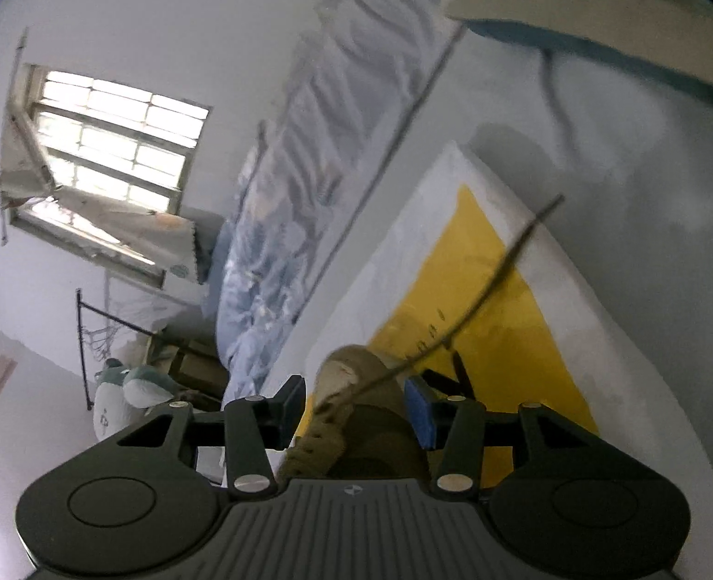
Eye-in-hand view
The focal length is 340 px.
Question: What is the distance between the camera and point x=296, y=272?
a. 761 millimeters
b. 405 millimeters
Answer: a

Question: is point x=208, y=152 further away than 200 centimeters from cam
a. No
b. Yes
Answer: a

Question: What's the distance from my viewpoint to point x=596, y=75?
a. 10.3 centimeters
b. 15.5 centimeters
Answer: b

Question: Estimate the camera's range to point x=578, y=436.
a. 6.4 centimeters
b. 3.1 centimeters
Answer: a

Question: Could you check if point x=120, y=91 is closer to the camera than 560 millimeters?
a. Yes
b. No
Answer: b

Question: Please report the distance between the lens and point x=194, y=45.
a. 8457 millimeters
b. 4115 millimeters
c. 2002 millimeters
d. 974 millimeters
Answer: d

